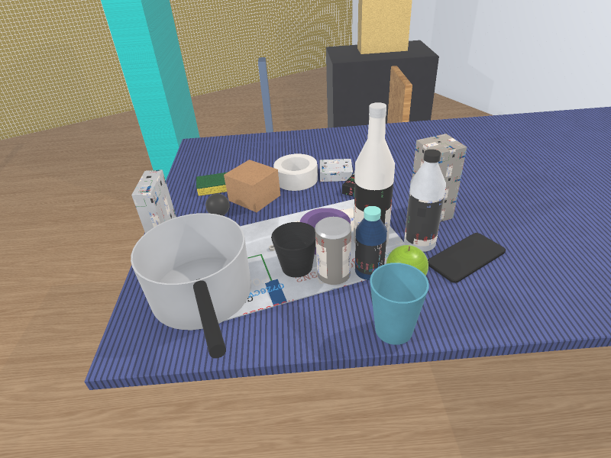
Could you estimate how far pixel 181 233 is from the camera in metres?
0.84

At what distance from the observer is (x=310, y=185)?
1.11 m

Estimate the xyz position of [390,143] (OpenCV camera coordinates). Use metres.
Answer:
(0.262, -0.265, 1.293)

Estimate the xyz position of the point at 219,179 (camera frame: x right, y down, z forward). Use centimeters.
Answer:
(-22.9, -13.3, 111.6)

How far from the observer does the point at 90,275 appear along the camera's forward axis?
6.966 ft

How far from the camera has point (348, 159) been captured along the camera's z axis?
116.2 centimetres

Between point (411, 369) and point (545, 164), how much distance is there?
88.1 cm

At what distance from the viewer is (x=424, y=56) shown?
257.2 centimetres

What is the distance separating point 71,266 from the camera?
2194 millimetres

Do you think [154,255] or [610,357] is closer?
[154,255]

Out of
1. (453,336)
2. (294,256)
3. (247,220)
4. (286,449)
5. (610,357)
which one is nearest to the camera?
(453,336)

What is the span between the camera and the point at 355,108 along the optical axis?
273.8cm

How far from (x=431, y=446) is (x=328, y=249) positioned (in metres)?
0.98

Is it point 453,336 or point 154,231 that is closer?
point 453,336

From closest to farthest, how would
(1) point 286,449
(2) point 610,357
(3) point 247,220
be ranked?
(3) point 247,220, (1) point 286,449, (2) point 610,357

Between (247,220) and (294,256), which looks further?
(247,220)

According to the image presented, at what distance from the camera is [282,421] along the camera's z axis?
4.794 ft

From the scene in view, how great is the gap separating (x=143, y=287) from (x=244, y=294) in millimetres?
177

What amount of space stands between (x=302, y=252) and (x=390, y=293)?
178 millimetres

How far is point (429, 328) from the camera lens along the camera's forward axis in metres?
0.72

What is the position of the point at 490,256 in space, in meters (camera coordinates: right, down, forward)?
(0.373, 0.056, 0.846)

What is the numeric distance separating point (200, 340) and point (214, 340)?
0.663ft

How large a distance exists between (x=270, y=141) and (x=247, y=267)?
2.196 ft
